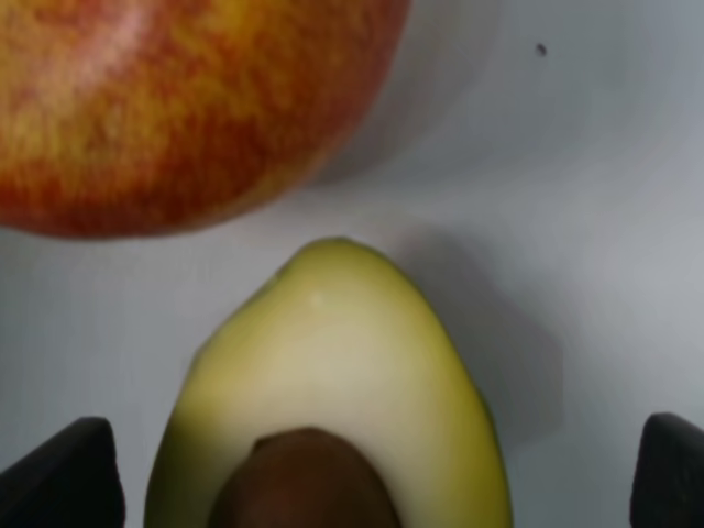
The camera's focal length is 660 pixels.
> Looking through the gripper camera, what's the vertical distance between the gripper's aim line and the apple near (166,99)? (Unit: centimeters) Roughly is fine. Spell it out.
Up by six centimetres
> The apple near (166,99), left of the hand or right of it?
Left
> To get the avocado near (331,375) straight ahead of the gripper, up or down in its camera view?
Up
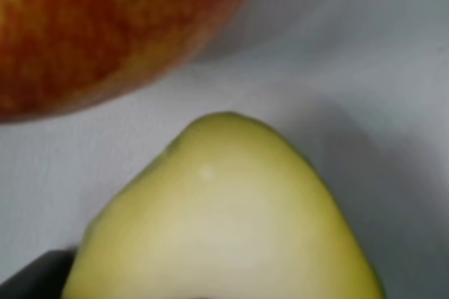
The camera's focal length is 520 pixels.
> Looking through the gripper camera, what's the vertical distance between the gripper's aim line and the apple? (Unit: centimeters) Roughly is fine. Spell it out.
Up by seven centimetres
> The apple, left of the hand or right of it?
Left
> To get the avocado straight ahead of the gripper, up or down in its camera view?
Up
